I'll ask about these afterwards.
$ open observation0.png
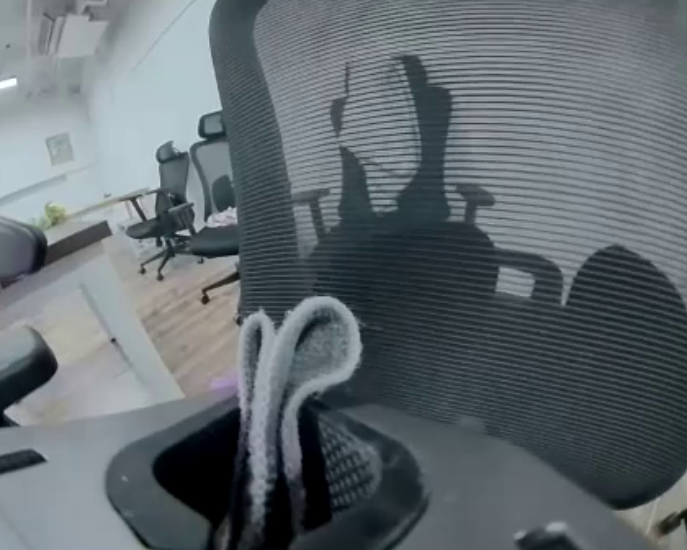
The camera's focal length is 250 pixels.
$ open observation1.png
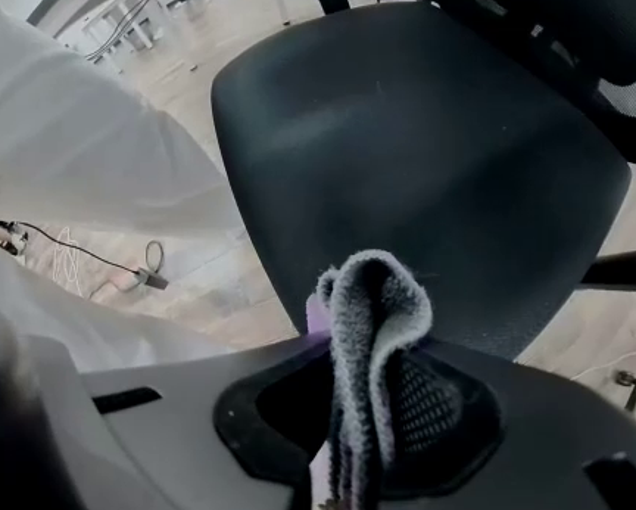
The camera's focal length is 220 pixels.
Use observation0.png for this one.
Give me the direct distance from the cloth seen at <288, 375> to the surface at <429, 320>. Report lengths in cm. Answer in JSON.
{"estimate_cm": 10.9}

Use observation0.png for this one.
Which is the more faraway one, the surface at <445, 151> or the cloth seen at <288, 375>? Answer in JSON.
{"estimate": "surface at <445, 151>"}

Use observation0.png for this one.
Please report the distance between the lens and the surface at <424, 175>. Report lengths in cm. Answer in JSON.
{"estimate_cm": 14.4}

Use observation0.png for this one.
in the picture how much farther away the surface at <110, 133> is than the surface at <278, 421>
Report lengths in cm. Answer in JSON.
{"estimate_cm": 208.4}

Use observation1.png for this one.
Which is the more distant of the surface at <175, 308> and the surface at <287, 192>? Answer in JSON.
{"estimate": "surface at <175, 308>"}

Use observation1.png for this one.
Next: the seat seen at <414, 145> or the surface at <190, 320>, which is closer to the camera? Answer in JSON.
{"estimate": "seat seen at <414, 145>"}

